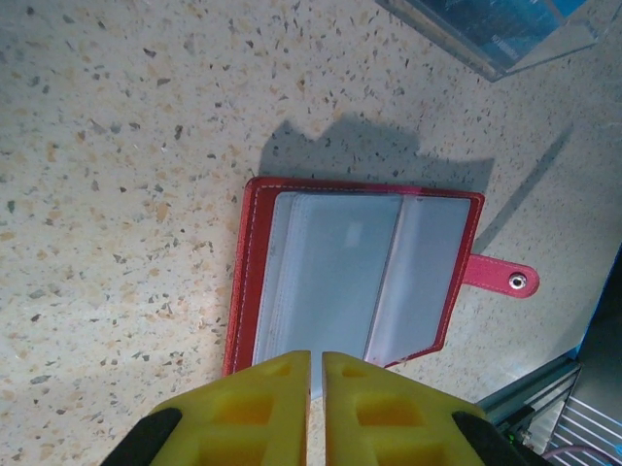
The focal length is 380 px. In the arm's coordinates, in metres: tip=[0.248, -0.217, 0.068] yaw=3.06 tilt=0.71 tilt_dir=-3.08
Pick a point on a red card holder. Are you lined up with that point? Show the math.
Red card holder: pixel (510, 279)
Where the gripper would land if it went straight down: (211, 283)
Error right in the picture ≈ 0.176 m
Error up in the picture ≈ -0.047 m
Picture right, in the arm's axes = (cos(yaw), sin(yaw)) = (cos(3.06), sin(3.06)) = (-0.997, 0.082)
Picture up, in the arm's axes = (-sin(yaw), cos(yaw)) = (-0.082, -0.997)
Move = error right * picture right + error up * picture up = 0.176 * (-0.997, 0.082) + (-0.047) * (-0.082, -0.997) = (-0.172, 0.061) m
New position = tip + move = (0.248, -0.217) + (-0.172, 0.061) = (0.076, -0.156) m
Distance to move = sqrt((-0.172)^2 + 0.061^2) = 0.182 m
Lined up (within 0.02 m)? 0.182 >= 0.02, so no
